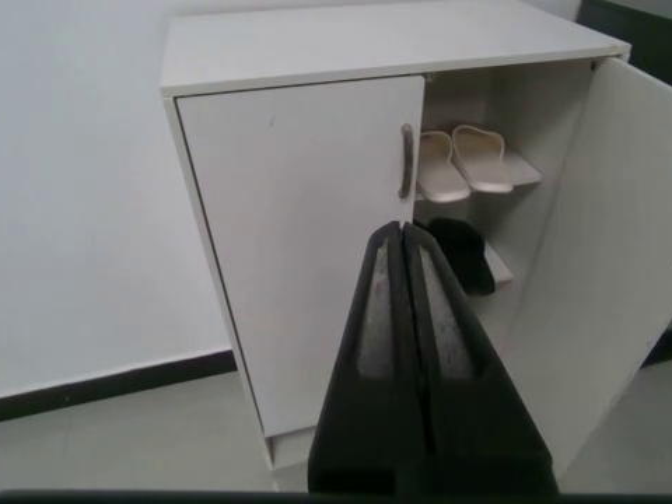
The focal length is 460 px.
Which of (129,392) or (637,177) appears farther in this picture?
(129,392)

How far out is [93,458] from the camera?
3.099 ft

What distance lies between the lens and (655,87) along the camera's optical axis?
48.7cm

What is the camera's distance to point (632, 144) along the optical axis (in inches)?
20.85

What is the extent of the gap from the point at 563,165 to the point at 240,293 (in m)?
0.475

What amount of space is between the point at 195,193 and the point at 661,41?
0.648m

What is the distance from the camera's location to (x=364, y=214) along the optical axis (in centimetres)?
54.4

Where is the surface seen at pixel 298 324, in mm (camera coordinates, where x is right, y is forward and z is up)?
(-50, 635, -99)

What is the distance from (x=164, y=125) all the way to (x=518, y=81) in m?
0.546

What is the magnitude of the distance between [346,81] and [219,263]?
0.244m

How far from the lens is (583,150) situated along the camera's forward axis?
1.932ft

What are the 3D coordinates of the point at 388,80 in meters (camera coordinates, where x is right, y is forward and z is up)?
(0.052, 0.451, 0.168)

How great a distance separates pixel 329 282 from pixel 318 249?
5.9 cm

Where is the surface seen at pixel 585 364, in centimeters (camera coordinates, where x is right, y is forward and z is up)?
(40.1, 70.9, -18.1)

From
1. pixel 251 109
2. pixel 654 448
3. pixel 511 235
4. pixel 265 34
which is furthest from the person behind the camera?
pixel 654 448

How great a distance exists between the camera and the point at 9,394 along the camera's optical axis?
96.7 cm

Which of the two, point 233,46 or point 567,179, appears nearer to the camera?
point 233,46

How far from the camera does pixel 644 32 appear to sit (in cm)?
63.1

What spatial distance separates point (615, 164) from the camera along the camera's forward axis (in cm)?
55.7

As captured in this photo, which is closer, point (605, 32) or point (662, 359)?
point (605, 32)

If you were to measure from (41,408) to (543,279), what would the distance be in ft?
3.402

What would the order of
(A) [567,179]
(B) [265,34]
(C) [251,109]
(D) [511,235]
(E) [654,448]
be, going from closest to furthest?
(C) [251,109] → (B) [265,34] → (A) [567,179] → (D) [511,235] → (E) [654,448]

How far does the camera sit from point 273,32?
1.744 ft
